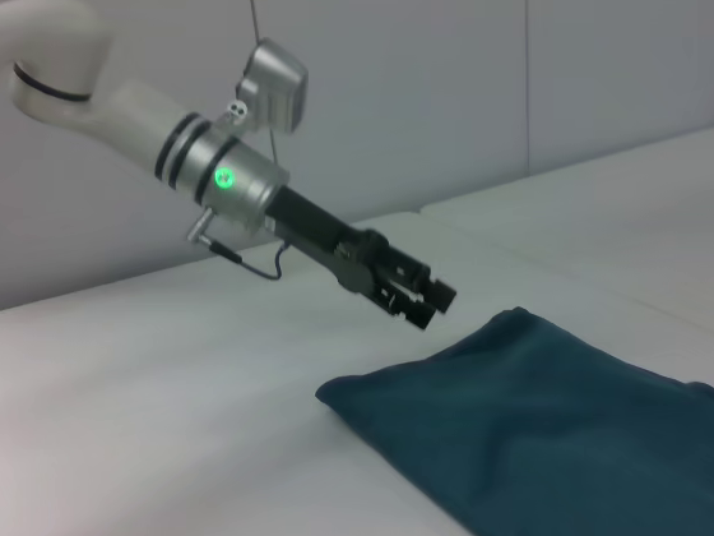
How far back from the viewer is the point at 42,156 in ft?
2.800

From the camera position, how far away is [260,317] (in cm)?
77.2

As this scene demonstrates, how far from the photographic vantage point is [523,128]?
111.1 cm

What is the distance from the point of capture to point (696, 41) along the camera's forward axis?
3.890ft

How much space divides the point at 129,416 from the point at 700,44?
101.9 cm

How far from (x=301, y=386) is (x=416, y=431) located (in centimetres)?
12.4

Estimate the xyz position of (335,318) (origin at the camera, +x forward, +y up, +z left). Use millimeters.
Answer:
(750, -49, 20)

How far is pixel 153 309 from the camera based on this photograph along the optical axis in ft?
2.682

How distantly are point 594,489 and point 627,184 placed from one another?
2.168 feet

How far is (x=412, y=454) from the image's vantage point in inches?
20.71

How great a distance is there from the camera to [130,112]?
1.708 feet

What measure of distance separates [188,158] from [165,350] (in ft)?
0.848

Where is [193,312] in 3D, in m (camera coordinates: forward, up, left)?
(0.803, -0.046, 0.170)

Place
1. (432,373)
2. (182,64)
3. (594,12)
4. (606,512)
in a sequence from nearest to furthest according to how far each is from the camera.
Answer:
(606,512)
(432,373)
(182,64)
(594,12)

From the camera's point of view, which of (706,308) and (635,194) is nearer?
(706,308)

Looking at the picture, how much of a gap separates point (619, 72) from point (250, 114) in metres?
0.766

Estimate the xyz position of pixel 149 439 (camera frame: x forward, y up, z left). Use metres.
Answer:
(0.583, -0.129, 0.155)

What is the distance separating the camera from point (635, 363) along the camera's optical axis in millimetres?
613

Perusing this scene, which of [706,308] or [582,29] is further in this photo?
[582,29]

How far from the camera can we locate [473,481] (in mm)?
493

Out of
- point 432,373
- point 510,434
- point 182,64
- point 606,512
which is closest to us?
point 606,512

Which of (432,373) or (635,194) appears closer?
(432,373)

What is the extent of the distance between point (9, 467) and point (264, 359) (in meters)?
0.217
